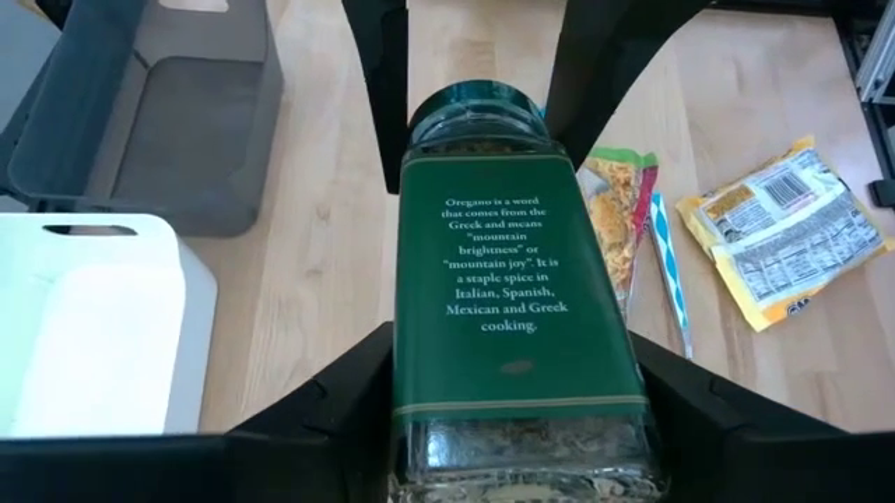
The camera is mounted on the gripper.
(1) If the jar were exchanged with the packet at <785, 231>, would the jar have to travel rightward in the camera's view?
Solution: Yes.
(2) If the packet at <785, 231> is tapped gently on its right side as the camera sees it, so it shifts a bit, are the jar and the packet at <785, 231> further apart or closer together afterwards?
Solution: Closer together.
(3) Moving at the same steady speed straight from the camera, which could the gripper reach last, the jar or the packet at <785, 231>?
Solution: The packet.
